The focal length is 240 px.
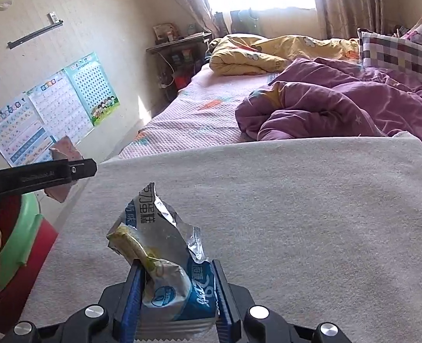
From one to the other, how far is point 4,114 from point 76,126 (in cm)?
62.6

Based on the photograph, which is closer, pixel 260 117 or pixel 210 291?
pixel 210 291

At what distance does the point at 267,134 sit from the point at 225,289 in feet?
2.145

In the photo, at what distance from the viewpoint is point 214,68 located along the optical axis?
1635mm

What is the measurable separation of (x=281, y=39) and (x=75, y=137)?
68.71 inches

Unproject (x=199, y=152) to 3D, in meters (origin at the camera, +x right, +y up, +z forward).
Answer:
(-0.016, 0.027, 0.339)

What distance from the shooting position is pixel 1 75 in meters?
0.991

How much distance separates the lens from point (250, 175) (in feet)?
0.925

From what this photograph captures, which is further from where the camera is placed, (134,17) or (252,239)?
(134,17)

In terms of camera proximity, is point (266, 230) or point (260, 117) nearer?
point (266, 230)

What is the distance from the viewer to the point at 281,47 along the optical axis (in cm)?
154.8

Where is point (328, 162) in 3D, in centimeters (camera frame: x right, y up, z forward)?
(14.7, 1.6, 27.2)

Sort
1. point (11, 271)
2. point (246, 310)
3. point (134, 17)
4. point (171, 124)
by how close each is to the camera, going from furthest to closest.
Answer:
point (134, 17) → point (171, 124) → point (11, 271) → point (246, 310)

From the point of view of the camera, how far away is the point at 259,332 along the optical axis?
0.064m

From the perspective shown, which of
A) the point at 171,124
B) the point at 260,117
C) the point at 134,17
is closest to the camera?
the point at 260,117

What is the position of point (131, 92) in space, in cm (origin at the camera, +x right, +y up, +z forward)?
(-77.1, 82.6, 224.5)

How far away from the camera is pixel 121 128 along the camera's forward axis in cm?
213.9

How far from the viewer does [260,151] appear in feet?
1.025

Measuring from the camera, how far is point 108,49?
6.222 feet

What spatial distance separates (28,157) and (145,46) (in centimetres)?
182.3

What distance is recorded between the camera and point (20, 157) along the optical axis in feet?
3.906

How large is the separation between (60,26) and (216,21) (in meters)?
1.667

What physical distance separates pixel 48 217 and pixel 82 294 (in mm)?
1574
